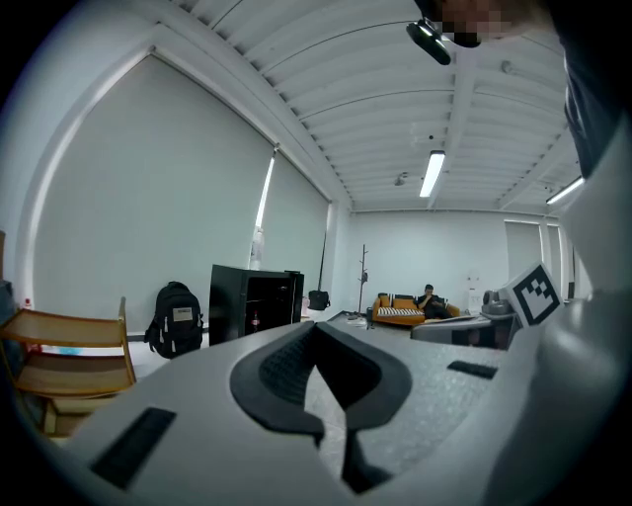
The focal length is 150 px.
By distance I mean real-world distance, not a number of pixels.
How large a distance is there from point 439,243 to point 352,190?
8.559 feet

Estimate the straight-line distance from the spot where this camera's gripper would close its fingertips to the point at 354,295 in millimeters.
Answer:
3974

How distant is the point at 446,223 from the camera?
3.10 m

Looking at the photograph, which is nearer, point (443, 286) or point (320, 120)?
point (320, 120)

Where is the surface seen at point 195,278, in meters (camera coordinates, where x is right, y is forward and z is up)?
(-0.975, 1.000, -0.223)

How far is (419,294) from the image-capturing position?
313.8 cm

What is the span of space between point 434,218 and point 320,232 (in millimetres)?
3051

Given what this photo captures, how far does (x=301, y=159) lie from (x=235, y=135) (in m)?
1.09

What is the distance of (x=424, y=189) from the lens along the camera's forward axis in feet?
7.36

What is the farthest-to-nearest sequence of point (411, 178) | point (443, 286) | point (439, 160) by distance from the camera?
point (443, 286)
point (411, 178)
point (439, 160)

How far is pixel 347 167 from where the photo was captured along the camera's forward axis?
8.606ft

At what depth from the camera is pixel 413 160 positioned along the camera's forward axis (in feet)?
6.76

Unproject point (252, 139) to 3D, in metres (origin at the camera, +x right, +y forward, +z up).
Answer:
(-0.724, 1.391, 1.262)

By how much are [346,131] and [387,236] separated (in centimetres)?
278.5

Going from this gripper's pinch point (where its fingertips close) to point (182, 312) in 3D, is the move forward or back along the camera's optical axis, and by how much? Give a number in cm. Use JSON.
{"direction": "forward", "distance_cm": 62.9}

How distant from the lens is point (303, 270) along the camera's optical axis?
249.0 centimetres

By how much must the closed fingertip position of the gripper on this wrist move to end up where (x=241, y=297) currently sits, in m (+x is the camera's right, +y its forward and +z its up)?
(-0.343, 0.503, -0.160)

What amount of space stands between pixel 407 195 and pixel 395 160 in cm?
137.8

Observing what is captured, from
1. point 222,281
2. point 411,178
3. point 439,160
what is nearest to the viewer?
point 222,281

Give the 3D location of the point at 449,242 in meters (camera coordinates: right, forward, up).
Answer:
(3.358, 3.007, 0.201)

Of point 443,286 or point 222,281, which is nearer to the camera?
point 222,281

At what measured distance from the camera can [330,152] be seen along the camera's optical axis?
2.27 meters

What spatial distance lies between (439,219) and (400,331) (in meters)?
2.96

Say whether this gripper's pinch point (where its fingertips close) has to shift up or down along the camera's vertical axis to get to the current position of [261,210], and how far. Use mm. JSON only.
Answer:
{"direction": "up", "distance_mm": 509}

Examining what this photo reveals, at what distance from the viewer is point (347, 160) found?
242.6 centimetres

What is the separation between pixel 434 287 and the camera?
3.02 m

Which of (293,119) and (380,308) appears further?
(380,308)
